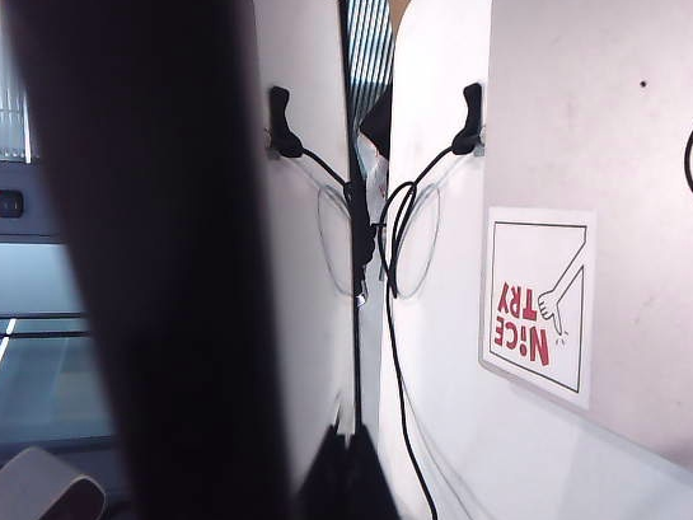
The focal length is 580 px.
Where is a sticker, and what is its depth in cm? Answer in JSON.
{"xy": [541, 253], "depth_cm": 29.4}
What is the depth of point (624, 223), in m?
0.24
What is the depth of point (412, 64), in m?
0.51
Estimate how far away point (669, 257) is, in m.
0.22
